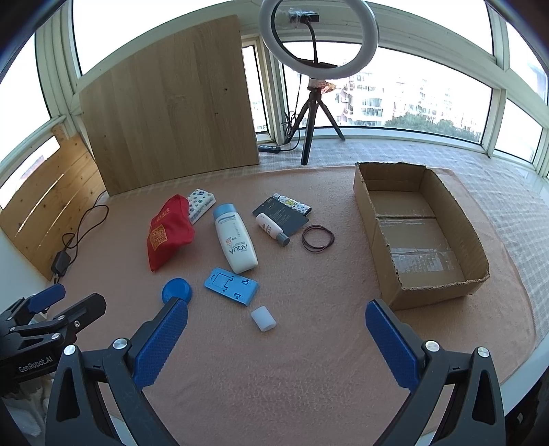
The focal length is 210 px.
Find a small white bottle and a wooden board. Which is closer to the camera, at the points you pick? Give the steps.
Small white bottle: pixel (235, 240), depth ≈ 31.8 cm
Wooden board: pixel (168, 113), depth ≈ 42.1 cm
Depths: 31.8 < 42.1
Closer: small white bottle
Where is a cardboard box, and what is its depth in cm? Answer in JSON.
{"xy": [429, 256], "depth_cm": 27.2}
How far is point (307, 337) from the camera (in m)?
0.235
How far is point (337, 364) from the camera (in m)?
0.206
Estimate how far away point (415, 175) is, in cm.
34.9
